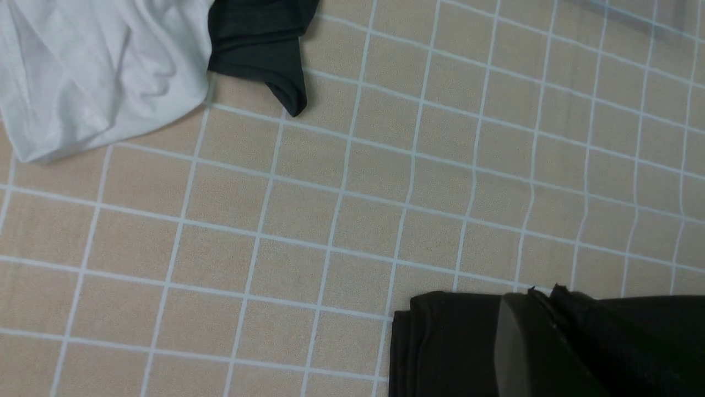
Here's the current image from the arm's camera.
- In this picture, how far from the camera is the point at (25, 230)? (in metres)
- 0.285 m
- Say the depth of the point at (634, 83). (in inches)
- 16.1 in
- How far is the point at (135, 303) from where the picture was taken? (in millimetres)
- 298 mm
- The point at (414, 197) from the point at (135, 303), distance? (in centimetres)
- 19.1 cm
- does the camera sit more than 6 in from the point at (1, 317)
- yep
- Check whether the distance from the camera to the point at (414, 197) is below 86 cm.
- yep
